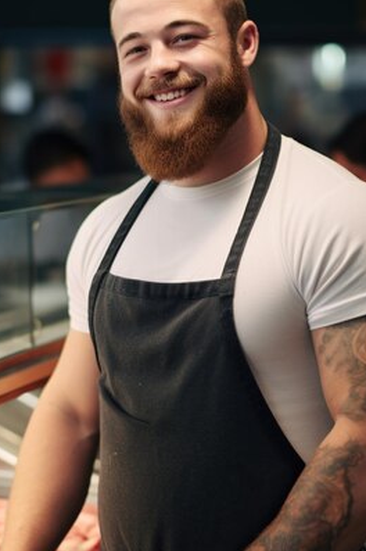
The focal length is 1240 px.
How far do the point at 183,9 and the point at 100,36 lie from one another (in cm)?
605

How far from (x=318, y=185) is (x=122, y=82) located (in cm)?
43

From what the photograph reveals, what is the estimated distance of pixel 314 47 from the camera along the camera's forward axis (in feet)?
25.3

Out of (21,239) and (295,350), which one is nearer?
(295,350)

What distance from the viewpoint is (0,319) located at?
3043 millimetres

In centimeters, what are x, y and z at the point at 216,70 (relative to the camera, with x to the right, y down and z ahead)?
(6, -36, 217)

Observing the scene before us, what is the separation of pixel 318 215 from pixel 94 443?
76 cm

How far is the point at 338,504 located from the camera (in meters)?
1.97

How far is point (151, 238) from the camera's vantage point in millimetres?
2281

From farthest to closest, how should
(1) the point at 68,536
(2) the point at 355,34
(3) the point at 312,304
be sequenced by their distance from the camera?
(2) the point at 355,34, (1) the point at 68,536, (3) the point at 312,304

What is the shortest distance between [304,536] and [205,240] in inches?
21.2

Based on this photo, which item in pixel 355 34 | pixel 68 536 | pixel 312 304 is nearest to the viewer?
pixel 312 304

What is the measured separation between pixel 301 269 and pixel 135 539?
600mm

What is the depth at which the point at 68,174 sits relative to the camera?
17.3 feet

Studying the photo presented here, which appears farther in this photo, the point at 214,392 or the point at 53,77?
the point at 53,77

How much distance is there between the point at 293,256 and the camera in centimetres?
202

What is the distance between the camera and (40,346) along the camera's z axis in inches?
119

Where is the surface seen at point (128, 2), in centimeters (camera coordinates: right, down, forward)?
(-10, -48, 220)

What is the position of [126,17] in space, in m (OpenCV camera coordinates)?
(-0.10, -0.46, 2.20)

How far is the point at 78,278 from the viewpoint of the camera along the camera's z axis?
243 cm

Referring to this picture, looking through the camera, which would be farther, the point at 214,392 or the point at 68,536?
the point at 68,536

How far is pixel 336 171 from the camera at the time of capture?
2.14 metres

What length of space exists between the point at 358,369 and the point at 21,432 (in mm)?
1376
